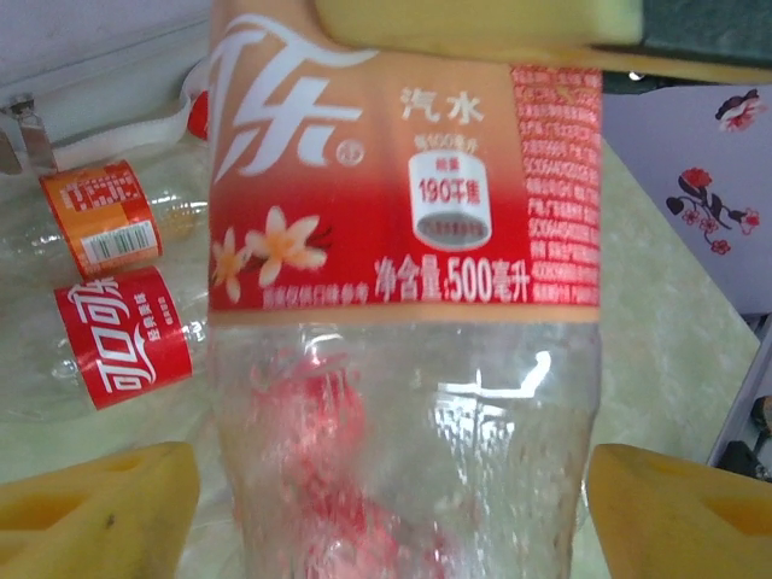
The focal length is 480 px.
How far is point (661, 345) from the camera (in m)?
0.467
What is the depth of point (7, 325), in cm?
21.1
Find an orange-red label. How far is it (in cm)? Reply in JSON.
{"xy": [100, 205], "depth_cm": 23.2}
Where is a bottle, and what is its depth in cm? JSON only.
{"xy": [87, 349], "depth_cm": 20.7}
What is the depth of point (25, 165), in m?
0.227
